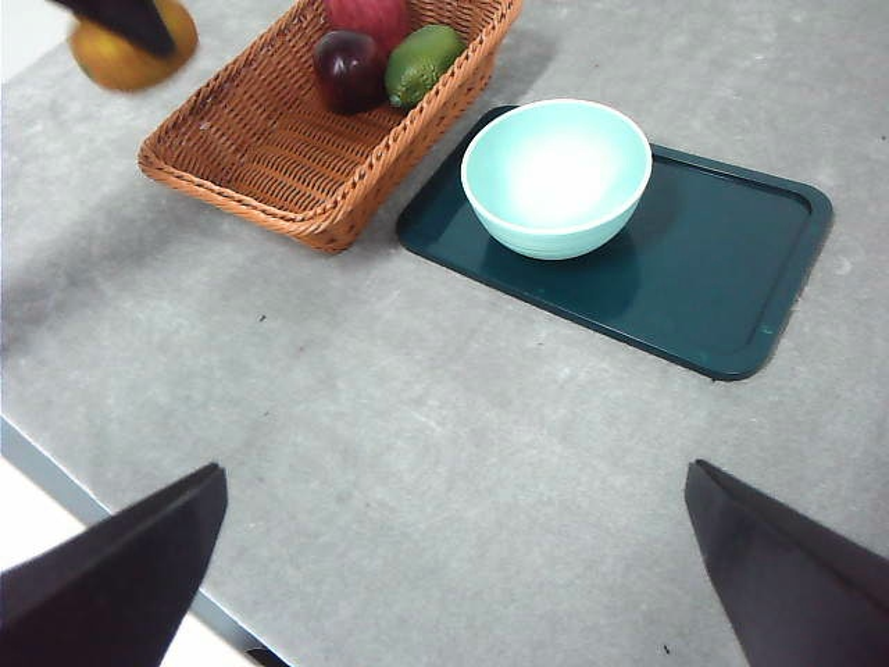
**Suppose you stand behind the camera facing the same way. Which shoulder, left or right, is the tray at (723, 264) closer to?**
right

**Would a small leftward shift of the gripper, as seen by the wrist camera, take it away from or toward the golden fruit?**
toward

**If we cropped this photo down to only its left half, would the golden fruit still be in it?**
yes

